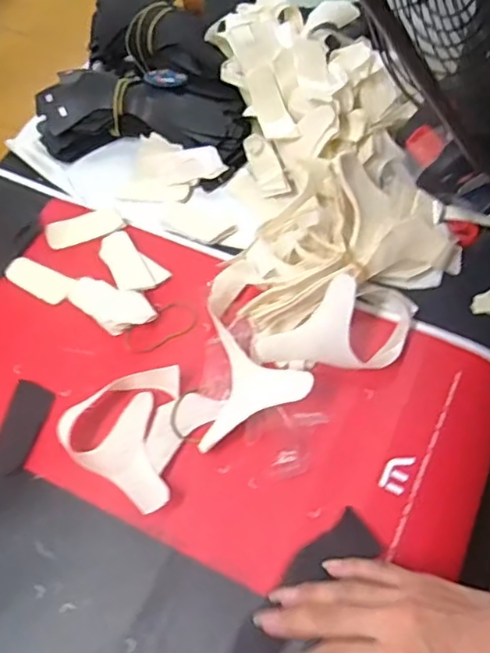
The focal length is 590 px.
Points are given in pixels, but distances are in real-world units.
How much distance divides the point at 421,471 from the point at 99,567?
227mm

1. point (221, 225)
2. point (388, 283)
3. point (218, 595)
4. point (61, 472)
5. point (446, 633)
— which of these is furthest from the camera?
point (221, 225)

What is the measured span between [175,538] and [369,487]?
0.14m

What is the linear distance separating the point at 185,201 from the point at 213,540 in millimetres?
300

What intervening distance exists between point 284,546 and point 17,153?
0.45 metres

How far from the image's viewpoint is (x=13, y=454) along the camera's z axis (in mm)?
449

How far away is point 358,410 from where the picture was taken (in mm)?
430

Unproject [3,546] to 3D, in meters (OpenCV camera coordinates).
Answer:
(-0.163, 0.150, 0.413)

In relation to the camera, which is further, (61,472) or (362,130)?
(362,130)

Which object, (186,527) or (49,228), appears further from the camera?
(49,228)

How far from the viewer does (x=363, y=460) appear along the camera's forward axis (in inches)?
16.22

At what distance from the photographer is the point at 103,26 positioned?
0.60m

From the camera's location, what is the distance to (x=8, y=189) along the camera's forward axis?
58.9 cm

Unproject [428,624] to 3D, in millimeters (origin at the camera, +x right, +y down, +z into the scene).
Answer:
(97, 158, 306)

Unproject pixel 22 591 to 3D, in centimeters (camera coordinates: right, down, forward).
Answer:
(-14.5, 17.3, 39.7)

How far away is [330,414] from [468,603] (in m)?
0.15

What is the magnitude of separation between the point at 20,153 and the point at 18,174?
0.02 metres

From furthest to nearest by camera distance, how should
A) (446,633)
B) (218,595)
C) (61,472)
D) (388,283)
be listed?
(388,283) > (61,472) > (218,595) > (446,633)

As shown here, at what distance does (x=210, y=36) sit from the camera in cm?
55.7

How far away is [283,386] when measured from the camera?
16.34 inches

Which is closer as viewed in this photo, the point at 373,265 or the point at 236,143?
the point at 373,265

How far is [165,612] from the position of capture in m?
0.38

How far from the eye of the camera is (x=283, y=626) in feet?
1.14
